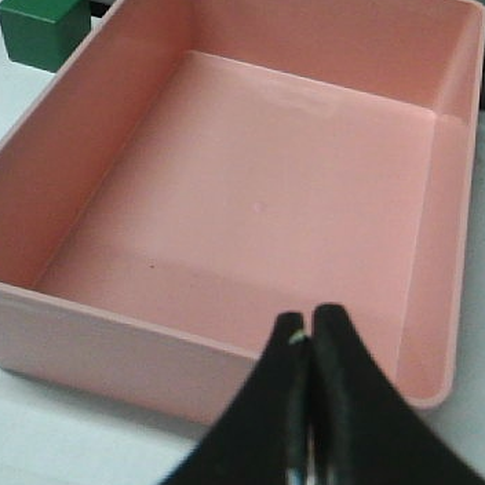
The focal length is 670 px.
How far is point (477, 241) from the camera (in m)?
0.459
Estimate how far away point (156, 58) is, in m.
0.497
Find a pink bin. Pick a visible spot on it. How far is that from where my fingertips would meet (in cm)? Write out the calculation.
Where the fingertips would meet: at (320, 360), depth ≈ 11.7 cm
Pink bin: at (248, 150), depth ≈ 48.7 cm
Forward = object depth - fingertip depth = 48.7 - 11.7 = 37.0 cm
Right of the fingertips ≈ -5.0 cm
Down from the fingertips ≈ -5.1 cm
Straight-line distance = √(forward² + right² + down²) = √(37.0² + (-5.0)² + (-5.1)²) = 37.7 cm
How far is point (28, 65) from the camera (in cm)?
52.3
